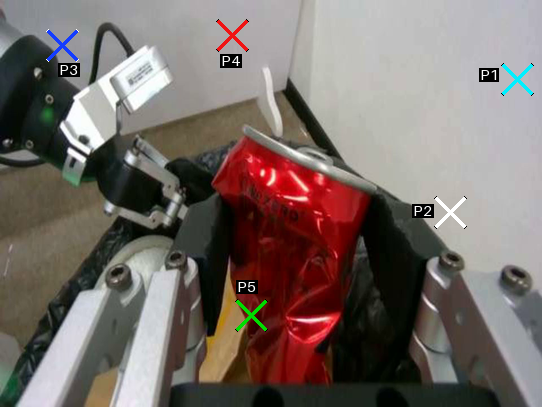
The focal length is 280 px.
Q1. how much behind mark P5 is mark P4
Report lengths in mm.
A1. 612 mm.

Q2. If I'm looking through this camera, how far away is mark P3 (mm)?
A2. 551 mm.

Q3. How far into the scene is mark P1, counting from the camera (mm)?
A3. 412 mm.

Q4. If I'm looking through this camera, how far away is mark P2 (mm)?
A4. 551 mm.

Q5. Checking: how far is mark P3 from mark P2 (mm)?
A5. 820 mm.

